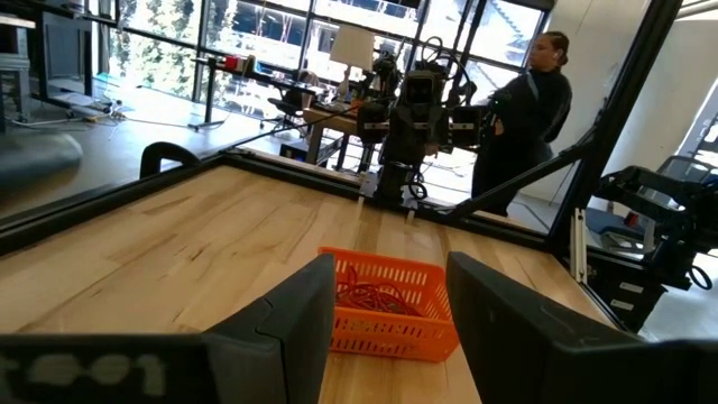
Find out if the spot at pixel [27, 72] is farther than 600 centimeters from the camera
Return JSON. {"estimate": false}
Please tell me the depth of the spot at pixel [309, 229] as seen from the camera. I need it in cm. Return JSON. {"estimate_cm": 58}
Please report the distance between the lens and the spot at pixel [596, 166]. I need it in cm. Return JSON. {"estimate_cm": 70}
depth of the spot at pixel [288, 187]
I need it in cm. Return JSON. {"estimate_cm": 74}
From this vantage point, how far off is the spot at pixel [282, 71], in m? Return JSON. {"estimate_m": 3.88}
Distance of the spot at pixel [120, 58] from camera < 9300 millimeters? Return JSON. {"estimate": true}
